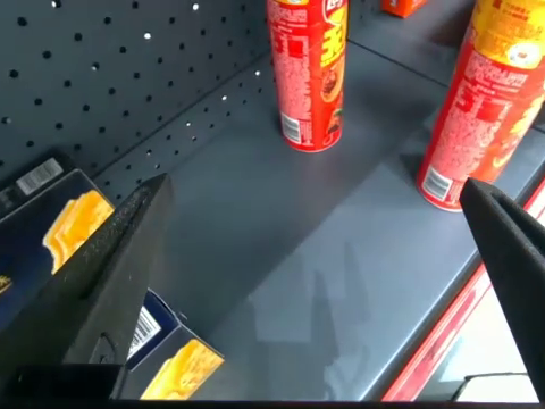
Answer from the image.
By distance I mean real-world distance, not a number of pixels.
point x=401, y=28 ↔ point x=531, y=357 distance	52 centimetres
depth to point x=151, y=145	37 centimetres
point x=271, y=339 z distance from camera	30 centimetres
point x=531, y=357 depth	8 centimetres
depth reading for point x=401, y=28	51 centimetres
